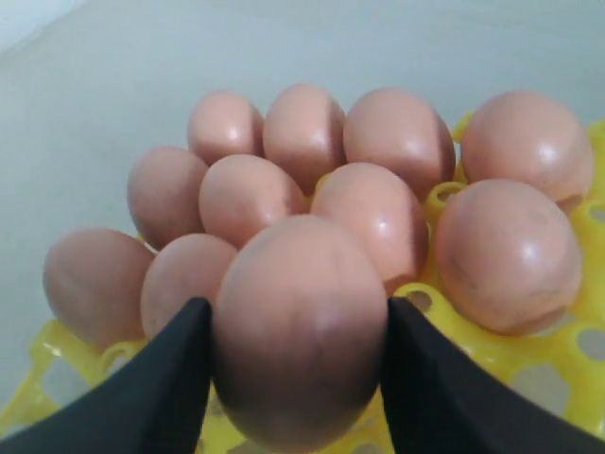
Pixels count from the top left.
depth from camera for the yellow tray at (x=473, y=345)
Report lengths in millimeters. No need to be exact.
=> 146 mm.
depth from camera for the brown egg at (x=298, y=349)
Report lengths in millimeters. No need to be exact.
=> 96 mm.
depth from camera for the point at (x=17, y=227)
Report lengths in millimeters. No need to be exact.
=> 348 mm.
